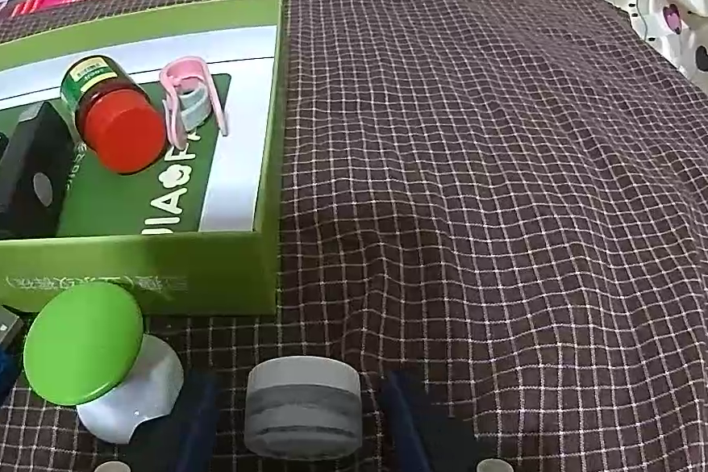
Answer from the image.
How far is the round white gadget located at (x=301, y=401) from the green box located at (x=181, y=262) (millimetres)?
They're about 46 millimetres apart.
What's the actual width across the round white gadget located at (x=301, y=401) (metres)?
Close to 0.025 metres.
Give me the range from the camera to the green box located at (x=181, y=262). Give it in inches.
Approximately 4.8 inches.
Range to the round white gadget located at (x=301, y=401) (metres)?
Approximately 0.102 metres.
